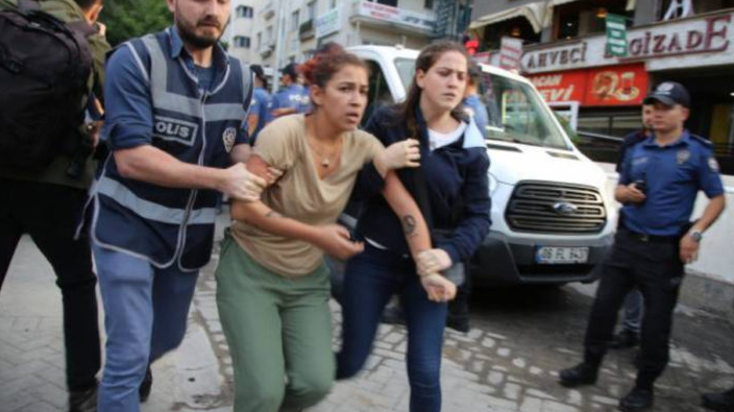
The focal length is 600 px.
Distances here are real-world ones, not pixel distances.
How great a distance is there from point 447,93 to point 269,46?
161ft

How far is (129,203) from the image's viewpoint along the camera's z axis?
2.15 metres

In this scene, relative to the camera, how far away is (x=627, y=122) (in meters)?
17.1

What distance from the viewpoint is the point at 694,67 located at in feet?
47.6

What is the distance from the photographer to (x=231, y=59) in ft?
8.15

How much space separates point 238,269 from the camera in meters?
2.37

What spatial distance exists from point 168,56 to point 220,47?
309 mm

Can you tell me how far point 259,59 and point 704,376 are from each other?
177 feet

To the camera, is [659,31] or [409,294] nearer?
[409,294]

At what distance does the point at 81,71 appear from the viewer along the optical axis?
96.0 inches

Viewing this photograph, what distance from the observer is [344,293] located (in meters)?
2.71

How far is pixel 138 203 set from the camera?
2.16 m

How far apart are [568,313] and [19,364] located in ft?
14.5

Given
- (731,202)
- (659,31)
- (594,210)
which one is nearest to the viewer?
(594,210)

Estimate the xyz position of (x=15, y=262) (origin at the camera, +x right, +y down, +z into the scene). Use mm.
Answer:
(-3063, 490, 5318)

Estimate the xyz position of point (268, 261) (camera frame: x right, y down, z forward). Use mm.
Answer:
(-384, 215, 2361)

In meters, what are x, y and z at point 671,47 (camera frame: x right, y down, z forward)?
(7.70, -4.00, 15.05)

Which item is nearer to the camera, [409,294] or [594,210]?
[409,294]

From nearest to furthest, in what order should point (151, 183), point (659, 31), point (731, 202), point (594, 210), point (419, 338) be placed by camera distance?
point (151, 183), point (419, 338), point (594, 210), point (731, 202), point (659, 31)

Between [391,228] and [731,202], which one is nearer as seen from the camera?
[391,228]

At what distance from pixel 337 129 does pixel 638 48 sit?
16.0 metres

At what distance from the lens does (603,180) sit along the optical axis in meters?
5.20

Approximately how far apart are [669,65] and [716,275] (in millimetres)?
10569
